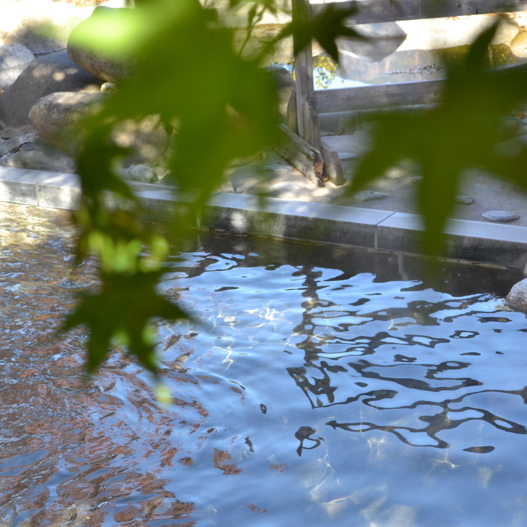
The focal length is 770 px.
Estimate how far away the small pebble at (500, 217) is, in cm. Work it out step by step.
Opposite edges: (481, 215), (520, 217)
Physical size ≈ 29.4 cm
Apparent size = √((520 − 481)² + (217 − 215)²) = 39 px
Distance = focal length × physical size ÷ apparent size = 770 × 29.4 ÷ 39 = 580.5 cm
